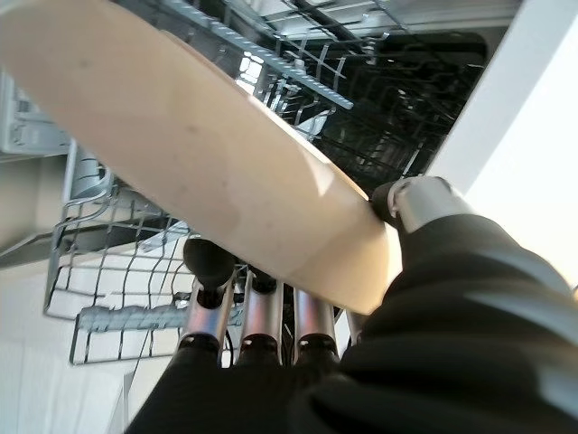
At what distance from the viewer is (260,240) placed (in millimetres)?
79

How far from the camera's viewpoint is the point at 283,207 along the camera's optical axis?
0.265 ft

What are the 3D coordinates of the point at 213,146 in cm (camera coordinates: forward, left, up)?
(7.4, 1.8, 2.0)

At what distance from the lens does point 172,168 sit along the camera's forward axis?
7.1 centimetres

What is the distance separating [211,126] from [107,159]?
2.7 cm

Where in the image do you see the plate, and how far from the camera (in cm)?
[190, 154], 7.2 cm

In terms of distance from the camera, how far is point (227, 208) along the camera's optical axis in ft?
0.248

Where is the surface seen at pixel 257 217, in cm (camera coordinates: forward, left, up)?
(7.9, 0.7, 0.1)

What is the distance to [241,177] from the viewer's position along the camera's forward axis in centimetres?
7.6

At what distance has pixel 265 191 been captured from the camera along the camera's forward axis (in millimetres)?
78

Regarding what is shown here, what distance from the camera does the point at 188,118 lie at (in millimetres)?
73

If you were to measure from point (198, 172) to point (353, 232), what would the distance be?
5.3cm

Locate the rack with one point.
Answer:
(298, 53)

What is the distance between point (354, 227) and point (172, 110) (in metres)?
0.065

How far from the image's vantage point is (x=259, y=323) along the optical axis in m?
0.108

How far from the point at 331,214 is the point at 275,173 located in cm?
2.3
